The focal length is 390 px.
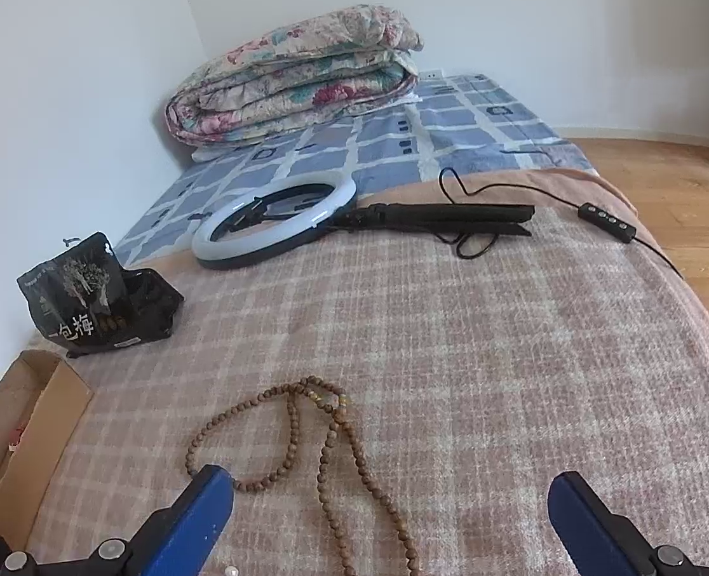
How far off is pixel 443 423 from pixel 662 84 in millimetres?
1825

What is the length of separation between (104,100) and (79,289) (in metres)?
0.741

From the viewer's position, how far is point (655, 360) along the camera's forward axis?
0.219m

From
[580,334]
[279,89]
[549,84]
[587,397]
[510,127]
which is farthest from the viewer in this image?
[549,84]

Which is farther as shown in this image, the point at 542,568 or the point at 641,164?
the point at 641,164

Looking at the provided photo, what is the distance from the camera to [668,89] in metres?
1.123

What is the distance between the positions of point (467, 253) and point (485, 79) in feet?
3.553

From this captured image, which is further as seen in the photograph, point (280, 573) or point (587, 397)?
point (587, 397)

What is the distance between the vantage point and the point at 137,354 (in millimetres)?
404

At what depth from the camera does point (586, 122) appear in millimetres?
1338

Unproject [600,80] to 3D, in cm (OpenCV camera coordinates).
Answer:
(95.6, -90.9, 120.5)

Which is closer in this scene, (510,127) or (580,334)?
(580,334)

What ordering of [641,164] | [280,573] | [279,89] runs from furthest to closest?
[641,164] > [279,89] > [280,573]

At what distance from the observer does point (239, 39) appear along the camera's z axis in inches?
49.80

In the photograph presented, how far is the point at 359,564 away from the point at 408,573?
0.028m

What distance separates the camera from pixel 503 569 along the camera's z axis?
6.11 inches

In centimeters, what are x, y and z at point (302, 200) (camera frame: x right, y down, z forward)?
(-8.2, -13.8, 60.2)

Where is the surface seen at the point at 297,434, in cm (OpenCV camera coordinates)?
(-4.1, 10.0, 25.7)

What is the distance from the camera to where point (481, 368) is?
0.264 m

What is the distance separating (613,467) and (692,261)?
0.888m

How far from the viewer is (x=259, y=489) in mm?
232

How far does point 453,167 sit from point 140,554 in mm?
606

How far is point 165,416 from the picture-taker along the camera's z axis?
31.2cm
